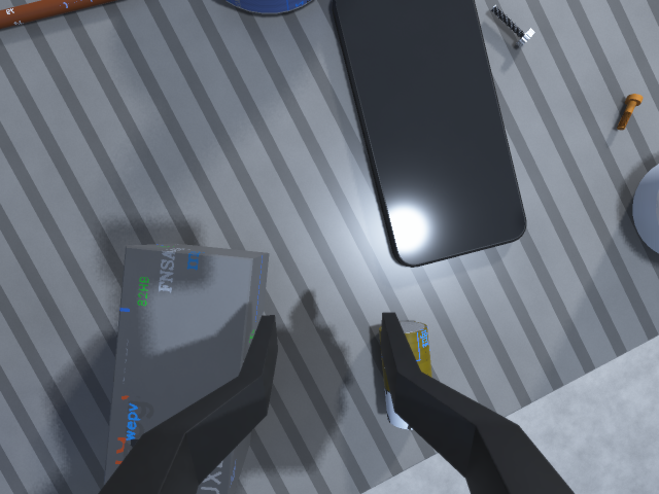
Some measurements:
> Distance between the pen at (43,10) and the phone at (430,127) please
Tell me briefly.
215 millimetres
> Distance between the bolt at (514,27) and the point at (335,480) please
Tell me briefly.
275 millimetres
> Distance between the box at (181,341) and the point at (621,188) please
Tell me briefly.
251 millimetres
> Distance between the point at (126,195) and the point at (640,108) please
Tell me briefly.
299 millimetres
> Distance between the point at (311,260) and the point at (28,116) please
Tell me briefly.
174 millimetres
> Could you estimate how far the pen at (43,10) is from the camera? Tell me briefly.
About 197 millimetres from the camera.
